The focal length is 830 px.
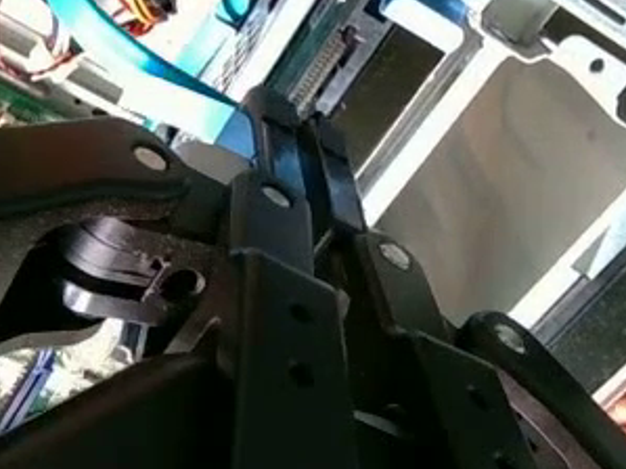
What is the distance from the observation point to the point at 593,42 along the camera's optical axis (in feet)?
0.56

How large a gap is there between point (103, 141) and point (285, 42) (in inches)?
2.99

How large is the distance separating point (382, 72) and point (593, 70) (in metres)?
0.04

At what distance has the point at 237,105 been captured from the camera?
0.532 feet

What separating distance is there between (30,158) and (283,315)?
36 mm

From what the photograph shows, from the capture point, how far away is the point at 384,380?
0.11 metres

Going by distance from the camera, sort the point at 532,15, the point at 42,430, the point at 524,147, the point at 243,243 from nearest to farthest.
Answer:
1. the point at 42,430
2. the point at 243,243
3. the point at 532,15
4. the point at 524,147

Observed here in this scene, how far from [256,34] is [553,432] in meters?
0.12

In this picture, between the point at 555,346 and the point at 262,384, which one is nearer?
the point at 262,384

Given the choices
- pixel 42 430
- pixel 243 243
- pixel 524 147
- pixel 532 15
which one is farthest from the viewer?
pixel 524 147

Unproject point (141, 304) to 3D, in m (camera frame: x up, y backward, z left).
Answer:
(-0.010, -0.114, 0.024)

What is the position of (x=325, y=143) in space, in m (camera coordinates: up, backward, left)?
(0.017, -0.154, -0.002)

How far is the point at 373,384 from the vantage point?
4.23 inches

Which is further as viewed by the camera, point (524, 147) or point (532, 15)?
point (524, 147)

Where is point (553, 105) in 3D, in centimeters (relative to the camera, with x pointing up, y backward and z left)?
(3.9, -25.7, -7.2)

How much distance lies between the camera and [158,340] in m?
0.12

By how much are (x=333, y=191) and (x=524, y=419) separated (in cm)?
4.9

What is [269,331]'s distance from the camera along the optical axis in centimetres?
9.0

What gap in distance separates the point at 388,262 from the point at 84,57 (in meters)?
0.23

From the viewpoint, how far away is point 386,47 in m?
0.17

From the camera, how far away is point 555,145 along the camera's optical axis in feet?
0.80

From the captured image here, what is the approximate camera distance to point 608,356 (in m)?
0.19

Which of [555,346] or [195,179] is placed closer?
[195,179]
